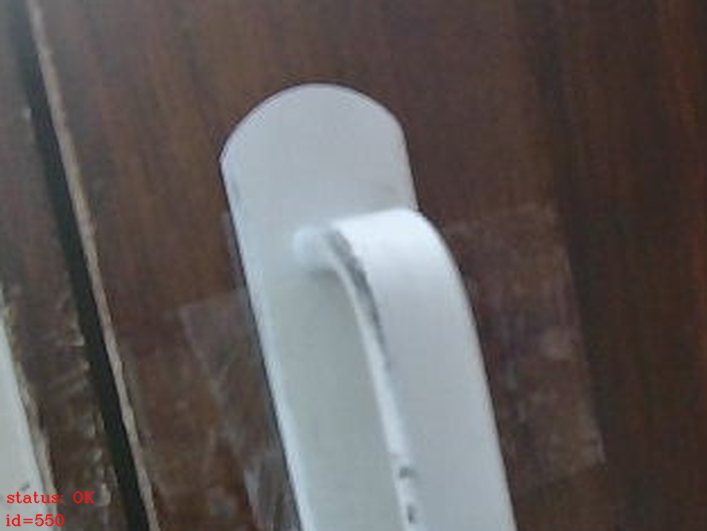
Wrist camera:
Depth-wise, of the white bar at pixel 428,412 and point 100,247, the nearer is the white bar at pixel 428,412.
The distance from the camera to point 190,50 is 20.0 cm.
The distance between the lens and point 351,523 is 16.2 cm.
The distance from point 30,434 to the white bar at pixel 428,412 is 9.4 cm.
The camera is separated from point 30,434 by 19.9 cm.
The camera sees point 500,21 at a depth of 21.6 cm.
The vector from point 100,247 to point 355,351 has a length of 5.9 cm.
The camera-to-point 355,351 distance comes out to 16.1 cm.
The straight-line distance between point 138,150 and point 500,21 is 7.7 cm.
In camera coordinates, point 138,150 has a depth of 19.6 cm.
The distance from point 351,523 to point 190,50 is 9.3 cm.
